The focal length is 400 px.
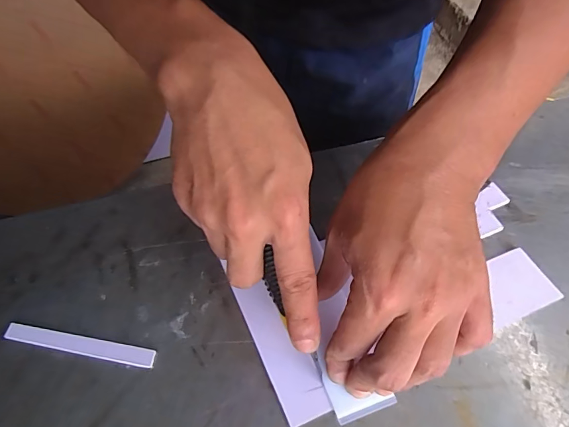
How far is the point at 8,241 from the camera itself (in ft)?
1.007

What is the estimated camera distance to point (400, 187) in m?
0.211

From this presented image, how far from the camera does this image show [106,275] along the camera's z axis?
295 millimetres

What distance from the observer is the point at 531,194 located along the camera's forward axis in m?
0.340

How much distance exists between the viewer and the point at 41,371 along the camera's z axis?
0.257 metres

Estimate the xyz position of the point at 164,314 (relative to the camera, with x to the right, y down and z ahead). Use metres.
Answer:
(-0.086, 0.073, 0.280)

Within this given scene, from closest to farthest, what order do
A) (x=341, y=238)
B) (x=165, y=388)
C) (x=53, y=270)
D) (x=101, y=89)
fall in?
1. (x=341, y=238)
2. (x=165, y=388)
3. (x=53, y=270)
4. (x=101, y=89)

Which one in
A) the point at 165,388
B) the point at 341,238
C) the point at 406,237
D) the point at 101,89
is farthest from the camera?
the point at 101,89

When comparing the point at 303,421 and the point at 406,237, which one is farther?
the point at 303,421

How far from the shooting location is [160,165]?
4.221ft

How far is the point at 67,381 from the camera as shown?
25.4cm

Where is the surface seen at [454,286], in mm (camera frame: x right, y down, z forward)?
(85, 37, 207)

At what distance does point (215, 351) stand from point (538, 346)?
214mm

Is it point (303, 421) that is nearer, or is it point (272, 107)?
point (272, 107)

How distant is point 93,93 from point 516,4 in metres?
1.029

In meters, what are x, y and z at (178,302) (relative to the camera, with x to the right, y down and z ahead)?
(-0.078, 0.065, 0.285)

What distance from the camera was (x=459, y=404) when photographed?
25.6cm

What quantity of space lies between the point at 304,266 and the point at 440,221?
74 millimetres

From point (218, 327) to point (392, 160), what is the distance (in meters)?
0.162

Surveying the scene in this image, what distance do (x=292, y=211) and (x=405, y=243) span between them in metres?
0.058

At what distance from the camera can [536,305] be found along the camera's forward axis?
0.289 meters

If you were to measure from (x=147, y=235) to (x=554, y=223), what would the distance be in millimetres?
319

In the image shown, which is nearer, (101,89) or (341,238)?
(341,238)
